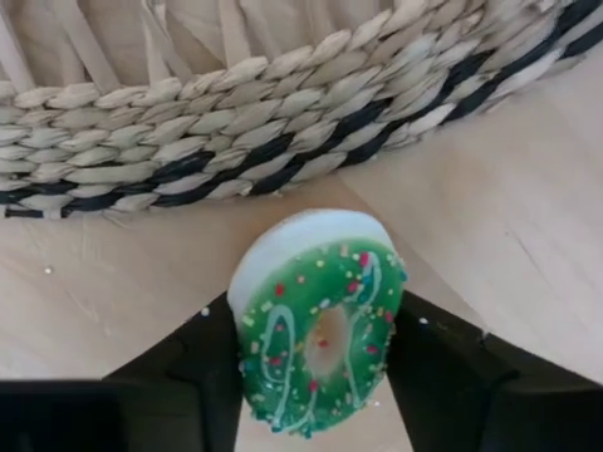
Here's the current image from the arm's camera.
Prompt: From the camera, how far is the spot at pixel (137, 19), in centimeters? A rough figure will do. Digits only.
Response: 7

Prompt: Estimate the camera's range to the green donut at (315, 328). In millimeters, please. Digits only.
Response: 83

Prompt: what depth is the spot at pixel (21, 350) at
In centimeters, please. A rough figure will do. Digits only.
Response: 10

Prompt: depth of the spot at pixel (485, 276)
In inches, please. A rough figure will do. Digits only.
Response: 4

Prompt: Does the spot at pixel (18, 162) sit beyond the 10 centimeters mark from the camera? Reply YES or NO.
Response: NO

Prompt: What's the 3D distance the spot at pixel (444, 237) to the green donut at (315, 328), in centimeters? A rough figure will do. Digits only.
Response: 4

